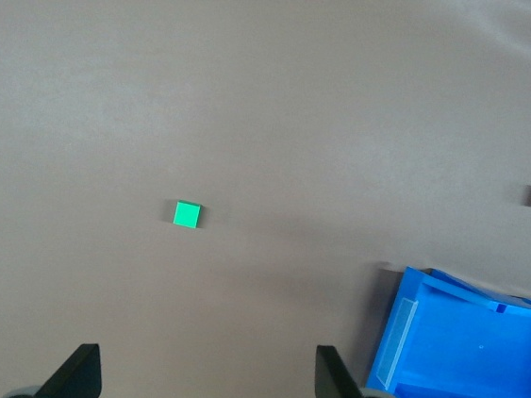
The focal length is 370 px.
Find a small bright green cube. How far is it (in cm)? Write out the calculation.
Position in the image: (188, 211)
Endpoints: (175, 211), (198, 217)
Size in pixels = √((198 − 175)² + (217 − 211)²) = 24 px
True size ≈ 3.6 cm
Distance = focal length × true size / size in pixels = 370 × 3.6 / 24 = 55.5 cm
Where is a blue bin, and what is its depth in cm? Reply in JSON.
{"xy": [454, 351], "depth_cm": 65.4}
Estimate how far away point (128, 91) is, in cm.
55.3
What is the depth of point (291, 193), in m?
0.595
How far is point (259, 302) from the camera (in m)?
0.625
